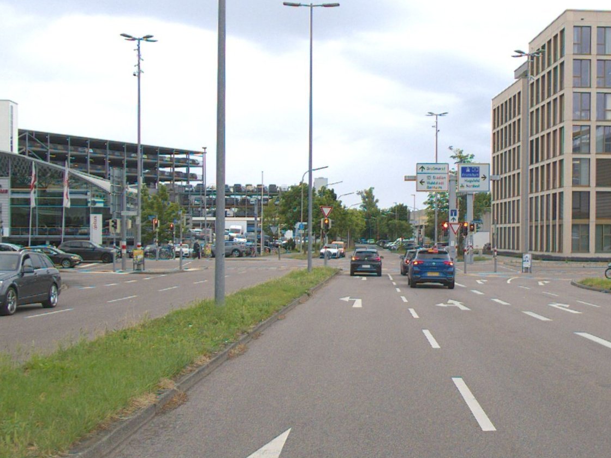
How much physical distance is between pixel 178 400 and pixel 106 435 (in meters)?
1.80

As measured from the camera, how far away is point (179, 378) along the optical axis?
372 inches

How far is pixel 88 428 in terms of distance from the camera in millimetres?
6531

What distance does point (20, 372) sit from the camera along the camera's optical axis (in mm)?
8669

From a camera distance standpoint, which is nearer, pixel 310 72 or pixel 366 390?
pixel 366 390

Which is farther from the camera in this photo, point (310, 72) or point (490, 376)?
point (310, 72)

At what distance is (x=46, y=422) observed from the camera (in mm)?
6592

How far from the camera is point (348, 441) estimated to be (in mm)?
6967

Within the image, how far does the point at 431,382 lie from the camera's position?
9.89 m

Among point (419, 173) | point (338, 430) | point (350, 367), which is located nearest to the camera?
point (338, 430)

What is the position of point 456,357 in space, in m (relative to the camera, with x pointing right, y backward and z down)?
(2.12, -12.21, 1.72)

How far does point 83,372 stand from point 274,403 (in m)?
2.04

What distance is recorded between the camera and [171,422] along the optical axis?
7748 mm

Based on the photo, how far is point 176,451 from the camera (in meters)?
6.68

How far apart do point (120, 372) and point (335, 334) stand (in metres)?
6.56

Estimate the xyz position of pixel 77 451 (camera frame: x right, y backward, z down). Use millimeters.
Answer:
(-1566, -6222, 1468)

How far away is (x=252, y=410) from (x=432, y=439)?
1.94m

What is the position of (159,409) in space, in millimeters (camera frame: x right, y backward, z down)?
(-1306, -8021, 1541)

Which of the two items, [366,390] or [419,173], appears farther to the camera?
[419,173]

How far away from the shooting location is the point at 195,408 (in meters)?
8.44

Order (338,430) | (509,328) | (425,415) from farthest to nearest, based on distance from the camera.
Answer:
1. (509,328)
2. (425,415)
3. (338,430)

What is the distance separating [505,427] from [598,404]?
1562 mm

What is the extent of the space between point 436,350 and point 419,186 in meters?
43.8
